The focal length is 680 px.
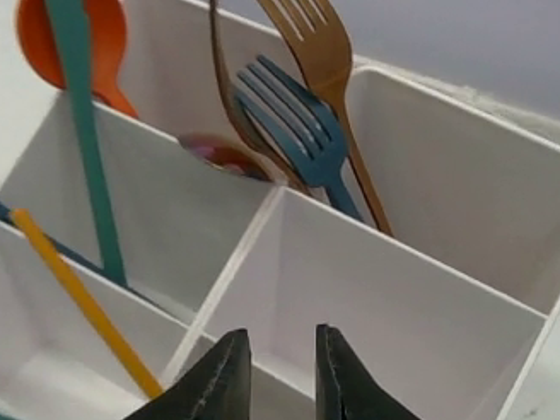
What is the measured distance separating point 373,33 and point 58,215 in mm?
283

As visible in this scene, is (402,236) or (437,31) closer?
(402,236)

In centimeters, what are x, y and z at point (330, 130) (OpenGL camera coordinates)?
(1.7, 2.6, -22.8)

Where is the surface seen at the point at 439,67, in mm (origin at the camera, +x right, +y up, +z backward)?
(110, 97, -467)

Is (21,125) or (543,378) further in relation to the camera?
(21,125)

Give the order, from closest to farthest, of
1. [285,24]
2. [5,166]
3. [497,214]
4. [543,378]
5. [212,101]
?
1. [285,24]
2. [497,214]
3. [212,101]
4. [543,378]
5. [5,166]

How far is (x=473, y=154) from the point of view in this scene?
0.229 meters

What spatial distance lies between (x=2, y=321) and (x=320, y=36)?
6.67 inches

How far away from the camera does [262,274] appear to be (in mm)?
231

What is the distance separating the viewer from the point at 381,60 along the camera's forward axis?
1.587ft

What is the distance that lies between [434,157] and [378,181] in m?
0.023

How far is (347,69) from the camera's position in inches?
9.00

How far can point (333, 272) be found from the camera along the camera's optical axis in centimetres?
22.6

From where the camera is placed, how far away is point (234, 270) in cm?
22.1

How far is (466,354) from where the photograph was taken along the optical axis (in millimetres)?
213

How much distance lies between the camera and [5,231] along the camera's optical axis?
0.244 metres

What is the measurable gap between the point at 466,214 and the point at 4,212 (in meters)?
0.165

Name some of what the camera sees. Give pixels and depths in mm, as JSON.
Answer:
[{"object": "blue fork", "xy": [299, 128], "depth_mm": 223}, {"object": "brown fork", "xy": [299, 23], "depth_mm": 215}, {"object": "orange spoon", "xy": [105, 23], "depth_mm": 256}]
